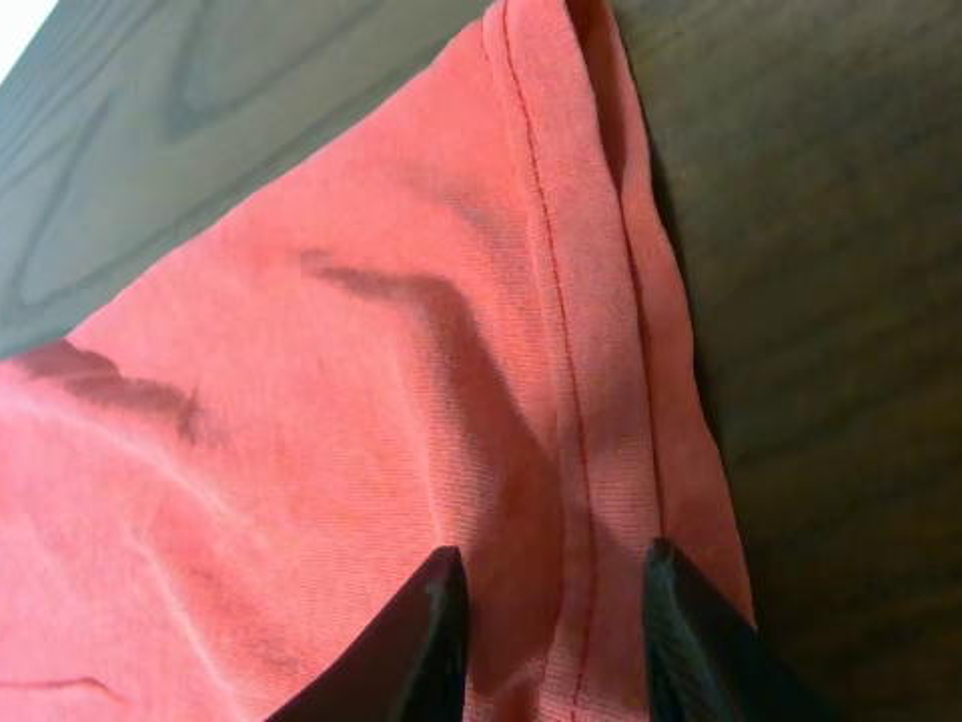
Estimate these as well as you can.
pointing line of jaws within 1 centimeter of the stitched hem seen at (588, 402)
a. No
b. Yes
a
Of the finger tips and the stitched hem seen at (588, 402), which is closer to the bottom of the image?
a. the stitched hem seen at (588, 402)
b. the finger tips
b
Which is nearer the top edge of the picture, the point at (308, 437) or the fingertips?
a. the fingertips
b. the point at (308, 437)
b
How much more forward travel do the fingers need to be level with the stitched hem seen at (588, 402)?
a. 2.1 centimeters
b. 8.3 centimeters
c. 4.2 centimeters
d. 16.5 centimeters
a
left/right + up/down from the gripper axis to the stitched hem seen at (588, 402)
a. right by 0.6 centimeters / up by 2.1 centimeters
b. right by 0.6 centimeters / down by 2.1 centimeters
a
